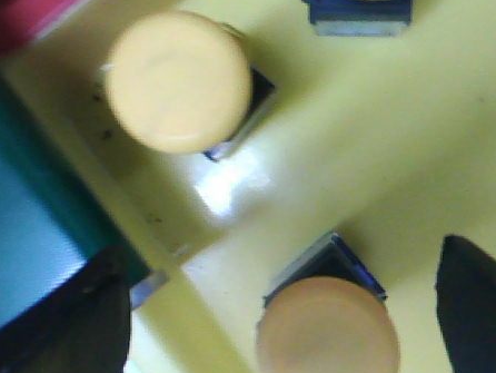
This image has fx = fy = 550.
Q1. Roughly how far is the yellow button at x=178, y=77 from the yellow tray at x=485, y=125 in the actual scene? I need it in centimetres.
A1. 13 centimetres.

